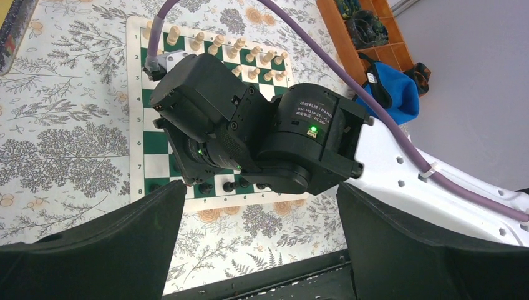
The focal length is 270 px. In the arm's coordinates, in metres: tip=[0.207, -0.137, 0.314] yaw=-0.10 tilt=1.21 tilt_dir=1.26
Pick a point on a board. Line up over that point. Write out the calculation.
Board: pixel (153, 170)
Going straight down, the gripper lands at: (163, 213)
Gap right in the image ≈ -0.022 m
Gap up in the image ≈ 0.064 m
Image right, in the arm's axes = (cos(yaw), sin(yaw)) = (cos(-0.10), sin(-0.10)) = (0.995, -0.100)
Image up, in the arm's axes = (-sin(yaw), cos(yaw)) = (0.100, 0.995)
Move = gap right * image right + gap up * image up = -0.022 * (0.995, -0.100) + 0.064 * (0.100, 0.995) = (-0.015, 0.066) m
Goal = tip + move = (0.207, -0.137) + (-0.015, 0.066) = (0.192, -0.071) m
Length of the move = sqrt((-0.015)^2 + 0.066^2) = 0.068 m
Lined up before the move (within 0.02 m)? 0.068 >= 0.02, so no
